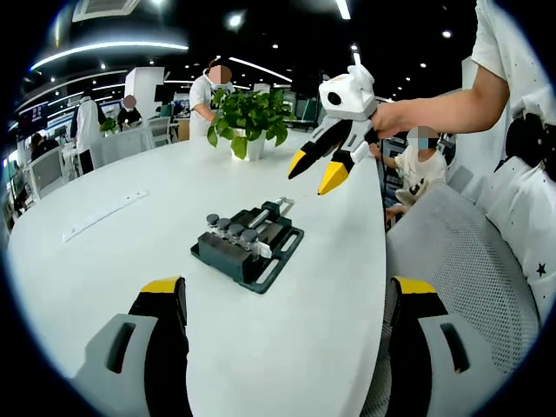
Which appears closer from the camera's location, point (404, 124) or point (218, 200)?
point (404, 124)

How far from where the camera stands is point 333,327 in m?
0.180

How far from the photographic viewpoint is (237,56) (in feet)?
12.767

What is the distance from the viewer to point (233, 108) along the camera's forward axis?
612 mm

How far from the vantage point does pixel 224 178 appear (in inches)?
21.36

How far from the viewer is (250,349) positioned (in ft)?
0.488

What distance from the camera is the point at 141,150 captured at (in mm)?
813

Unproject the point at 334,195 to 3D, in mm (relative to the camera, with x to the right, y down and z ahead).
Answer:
(139, -22, 511)

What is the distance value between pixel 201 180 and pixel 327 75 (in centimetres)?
551.2

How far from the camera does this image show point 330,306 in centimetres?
20.9

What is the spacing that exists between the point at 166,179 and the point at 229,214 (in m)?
0.315

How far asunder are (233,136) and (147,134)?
69.6 centimetres

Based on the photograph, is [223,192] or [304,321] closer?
[304,321]

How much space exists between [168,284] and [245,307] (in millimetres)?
142

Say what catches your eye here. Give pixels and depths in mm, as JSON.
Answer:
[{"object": "person", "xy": [209, 91], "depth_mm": 1259}, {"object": "vise", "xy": [261, 252], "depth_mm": 237}]

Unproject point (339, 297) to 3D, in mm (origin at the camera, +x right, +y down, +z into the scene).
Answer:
(73, 128, 222)

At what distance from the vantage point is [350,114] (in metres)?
0.243

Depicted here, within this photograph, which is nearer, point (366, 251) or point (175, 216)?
point (366, 251)
